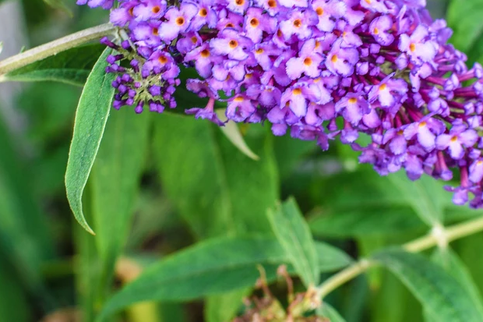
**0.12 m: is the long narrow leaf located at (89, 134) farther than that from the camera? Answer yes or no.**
yes

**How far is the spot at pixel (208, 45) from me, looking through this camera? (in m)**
It's roughly 0.227 m from the lens.

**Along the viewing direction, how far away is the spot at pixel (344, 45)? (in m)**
Looks like 0.228 m.

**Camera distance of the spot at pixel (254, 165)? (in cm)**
Roughly 32.4 cm from the viewpoint.

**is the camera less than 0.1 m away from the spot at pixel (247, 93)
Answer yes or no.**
no

